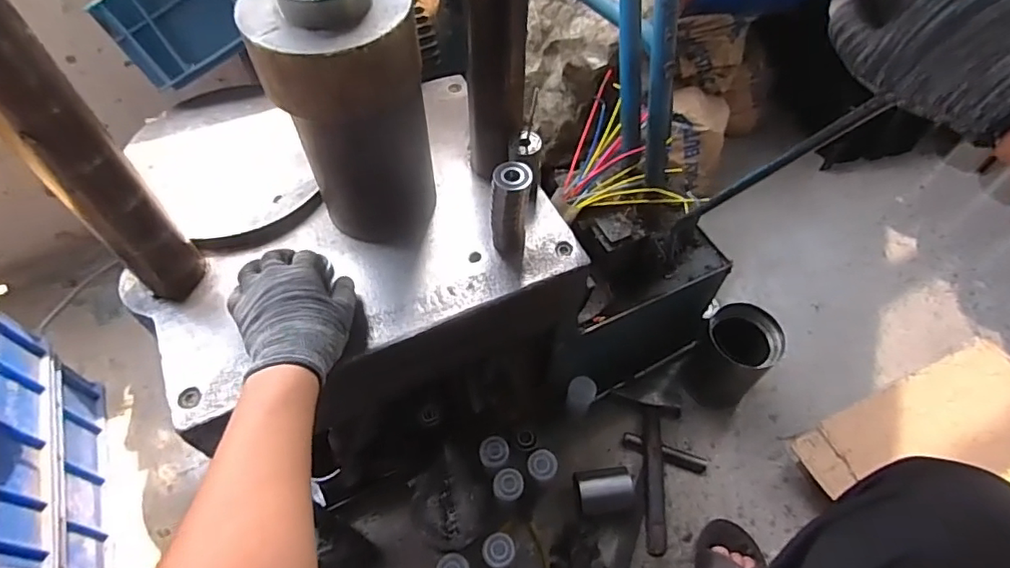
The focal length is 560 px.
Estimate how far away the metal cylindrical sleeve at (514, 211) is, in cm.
60.9
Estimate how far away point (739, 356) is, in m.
0.906
